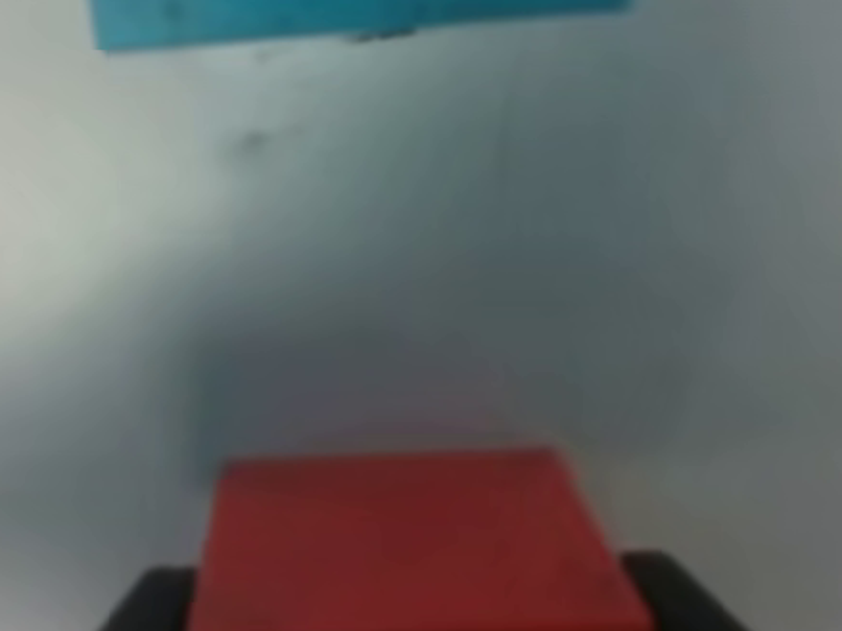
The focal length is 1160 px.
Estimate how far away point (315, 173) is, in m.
0.126
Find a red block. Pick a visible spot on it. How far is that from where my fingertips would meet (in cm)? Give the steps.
Where the fingertips would meet: at (383, 618), depth ≈ 12.0 cm
Red block: at (421, 618), depth ≈ 10.6 cm
Forward = object depth − fingertip depth = 10.6 − 12.0 = -1.4 cm
Right of the fingertips ≈ 0.3 cm
Down from the fingertips ≈ -0.4 cm
Distance = √(forward² + right² + down²) = √((-1.4)² + 0.3² + (-0.4)²) = 1.5 cm
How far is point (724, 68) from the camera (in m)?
0.126
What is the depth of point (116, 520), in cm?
13.3
